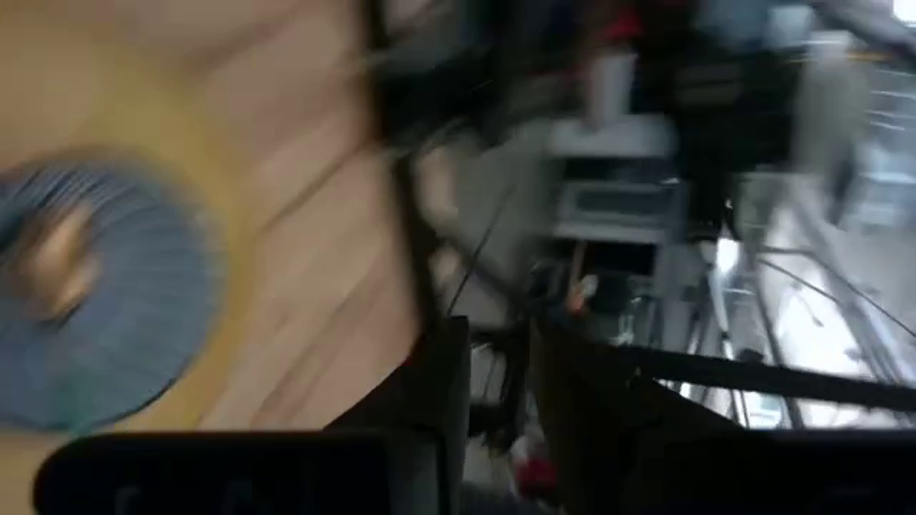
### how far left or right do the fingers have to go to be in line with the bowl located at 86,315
left by 191 mm

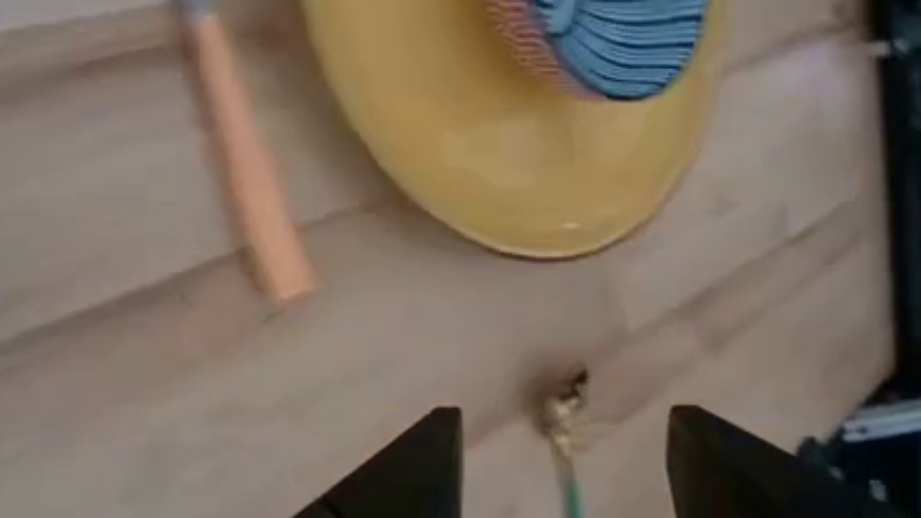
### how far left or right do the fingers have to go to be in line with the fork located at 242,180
left by 114 mm

